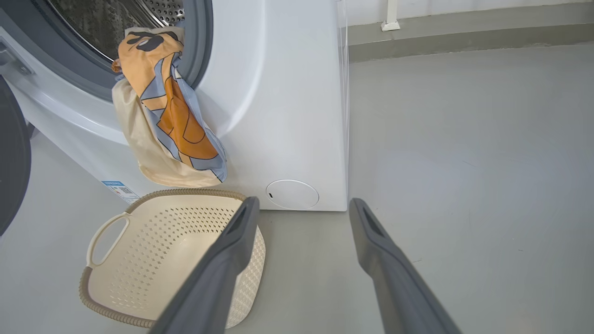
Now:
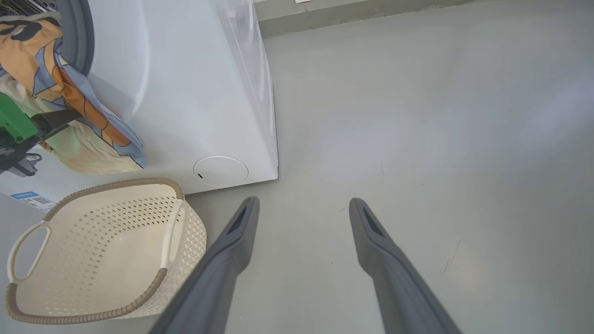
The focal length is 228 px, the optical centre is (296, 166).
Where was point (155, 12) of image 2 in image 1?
[276, 38]
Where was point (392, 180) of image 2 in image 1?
[486, 241]
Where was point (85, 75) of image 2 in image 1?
[194, 89]
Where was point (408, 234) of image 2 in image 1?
[503, 315]
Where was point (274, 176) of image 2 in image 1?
[345, 208]
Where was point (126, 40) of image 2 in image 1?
[239, 61]
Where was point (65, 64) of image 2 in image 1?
[178, 77]
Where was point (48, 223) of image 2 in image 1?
[128, 215]
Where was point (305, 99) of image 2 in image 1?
[382, 130]
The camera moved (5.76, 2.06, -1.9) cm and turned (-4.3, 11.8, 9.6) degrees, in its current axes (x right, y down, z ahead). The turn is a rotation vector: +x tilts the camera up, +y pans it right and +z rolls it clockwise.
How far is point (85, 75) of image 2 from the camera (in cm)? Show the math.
Match in image 1: (194, 89)
Lens distortion: too large to triangulate
Estimated depth ≈ 28.8 cm
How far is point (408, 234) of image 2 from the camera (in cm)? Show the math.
Match in image 1: (503, 315)
Lens distortion: too large to triangulate
Estimated depth ≈ 39.8 cm
